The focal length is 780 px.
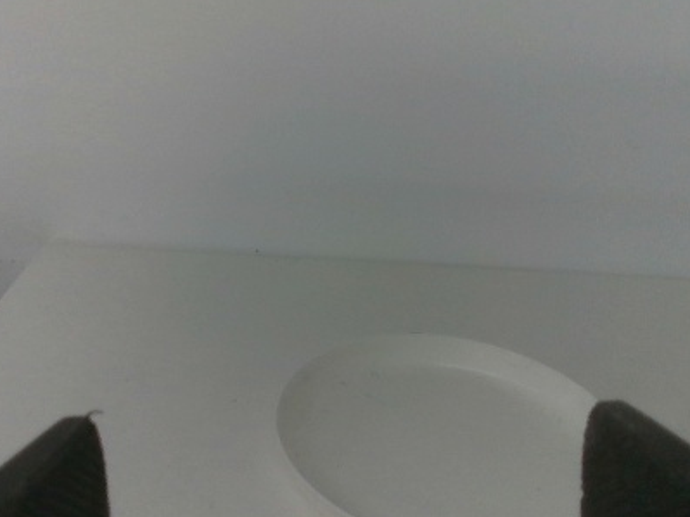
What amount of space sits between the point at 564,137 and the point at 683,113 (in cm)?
9.0

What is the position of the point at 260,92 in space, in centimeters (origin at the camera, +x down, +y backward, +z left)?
(-12.7, -59.9, 6.5)

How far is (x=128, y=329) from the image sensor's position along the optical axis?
20.84 inches

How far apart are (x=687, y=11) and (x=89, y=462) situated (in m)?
0.590

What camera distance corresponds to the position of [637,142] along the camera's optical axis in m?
0.624

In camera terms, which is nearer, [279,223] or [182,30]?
[182,30]

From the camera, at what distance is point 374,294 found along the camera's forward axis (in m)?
0.604

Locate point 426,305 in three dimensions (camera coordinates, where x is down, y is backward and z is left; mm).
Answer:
(35, -595, -62)

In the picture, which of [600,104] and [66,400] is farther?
[600,104]

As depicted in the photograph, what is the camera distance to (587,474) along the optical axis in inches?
4.64

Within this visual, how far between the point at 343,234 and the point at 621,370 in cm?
24.2

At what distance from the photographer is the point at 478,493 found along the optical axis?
402mm

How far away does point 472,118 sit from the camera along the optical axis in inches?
24.08

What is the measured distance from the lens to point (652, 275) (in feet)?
2.212

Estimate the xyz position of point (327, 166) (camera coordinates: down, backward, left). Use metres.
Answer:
(-0.073, -0.626, 0.014)

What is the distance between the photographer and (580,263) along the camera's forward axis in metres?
0.668

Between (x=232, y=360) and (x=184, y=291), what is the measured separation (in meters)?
0.107

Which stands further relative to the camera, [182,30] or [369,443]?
[182,30]

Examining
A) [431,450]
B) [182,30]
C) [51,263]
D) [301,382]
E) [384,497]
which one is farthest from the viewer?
[51,263]

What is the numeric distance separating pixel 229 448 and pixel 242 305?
0.555 feet

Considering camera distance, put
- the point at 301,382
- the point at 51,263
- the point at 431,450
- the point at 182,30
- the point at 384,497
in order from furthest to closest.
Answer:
the point at 51,263 → the point at 182,30 → the point at 301,382 → the point at 431,450 → the point at 384,497

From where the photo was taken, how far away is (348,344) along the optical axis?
0.499 m

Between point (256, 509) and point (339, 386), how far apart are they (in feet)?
0.382
